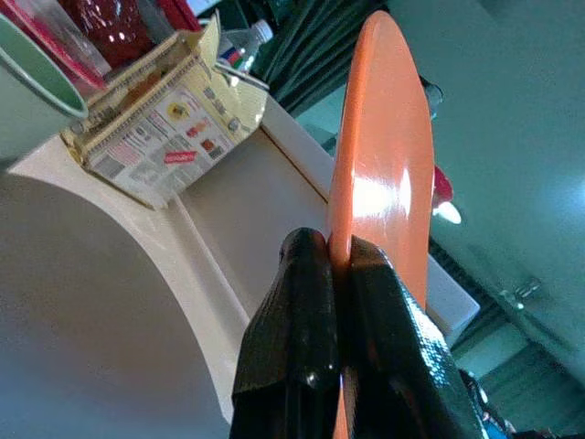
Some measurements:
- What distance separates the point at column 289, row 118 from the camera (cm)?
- 52.7 cm
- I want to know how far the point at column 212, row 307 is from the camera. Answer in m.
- 0.458 m
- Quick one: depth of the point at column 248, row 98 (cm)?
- 52.1 cm
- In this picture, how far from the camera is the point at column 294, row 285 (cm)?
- 6.9 cm
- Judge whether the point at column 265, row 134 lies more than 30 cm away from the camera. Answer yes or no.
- yes
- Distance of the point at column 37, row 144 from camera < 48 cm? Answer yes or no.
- yes
